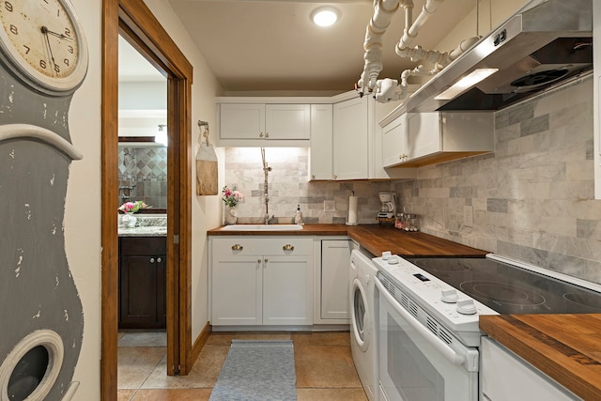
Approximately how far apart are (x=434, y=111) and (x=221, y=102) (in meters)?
2.04

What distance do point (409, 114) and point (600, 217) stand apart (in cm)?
125

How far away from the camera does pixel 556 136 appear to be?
124 cm

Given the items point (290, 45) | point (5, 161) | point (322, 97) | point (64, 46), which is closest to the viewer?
point (5, 161)

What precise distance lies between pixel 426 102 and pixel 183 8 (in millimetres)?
1643

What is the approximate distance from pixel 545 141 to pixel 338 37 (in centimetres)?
152

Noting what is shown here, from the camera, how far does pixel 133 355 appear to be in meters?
2.23

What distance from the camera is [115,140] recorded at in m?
1.16

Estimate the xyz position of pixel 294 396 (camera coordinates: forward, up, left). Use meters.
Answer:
(1.76, -1.24, 0.04)

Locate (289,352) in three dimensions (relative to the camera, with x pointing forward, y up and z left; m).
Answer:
(2.25, -1.23, 0.09)

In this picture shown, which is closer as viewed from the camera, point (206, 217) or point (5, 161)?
point (5, 161)

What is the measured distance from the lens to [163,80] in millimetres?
2977

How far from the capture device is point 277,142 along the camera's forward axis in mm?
2855

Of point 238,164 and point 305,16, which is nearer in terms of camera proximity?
point 305,16

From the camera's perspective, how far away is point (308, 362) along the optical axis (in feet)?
6.96

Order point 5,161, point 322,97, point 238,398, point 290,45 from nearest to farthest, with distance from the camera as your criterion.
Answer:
1. point 5,161
2. point 238,398
3. point 290,45
4. point 322,97

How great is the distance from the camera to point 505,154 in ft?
5.04

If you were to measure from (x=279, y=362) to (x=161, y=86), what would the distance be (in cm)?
293

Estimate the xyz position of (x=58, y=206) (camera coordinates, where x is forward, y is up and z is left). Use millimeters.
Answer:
(879, -18, 763)

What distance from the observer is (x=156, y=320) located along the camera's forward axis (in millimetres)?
2566

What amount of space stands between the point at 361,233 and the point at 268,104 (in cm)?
158

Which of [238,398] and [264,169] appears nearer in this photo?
[238,398]

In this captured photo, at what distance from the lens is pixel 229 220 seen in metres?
3.07
